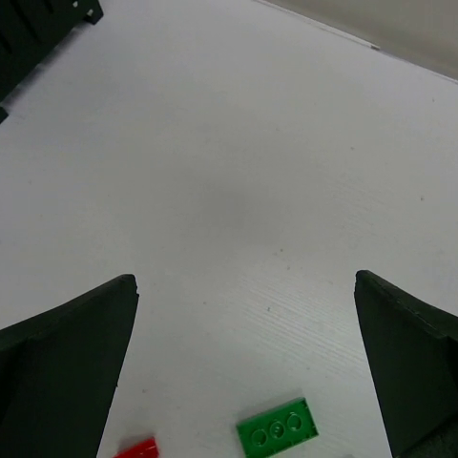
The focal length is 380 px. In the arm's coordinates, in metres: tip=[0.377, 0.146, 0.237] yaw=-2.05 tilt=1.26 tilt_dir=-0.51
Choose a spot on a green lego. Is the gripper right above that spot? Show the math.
Green lego: at (281, 428)
Spot straight below the gripper: (238, 338)
Error right in the picture ≈ 0.036 m
Error up in the picture ≈ -0.075 m
Picture right, in the arm's axes = (cos(yaw), sin(yaw)) = (cos(-2.05), sin(-2.05)) = (-0.461, -0.887)
Picture up, in the arm's axes = (-sin(yaw), cos(yaw)) = (0.887, -0.461)
Move = error right × picture right + error up × picture up = 0.036 × (-0.461, -0.887) + (-0.075) × (0.887, -0.461) = (-0.083, 0.003) m
Target = tip + move = (0.377, 0.146) + (-0.083, 0.003) = (0.294, 0.149) m
Length of the move = √((-0.083)² + 0.003²) = 0.083 m
Lined up (within 0.02 m)? 0.083 ≥ 0.02, so no
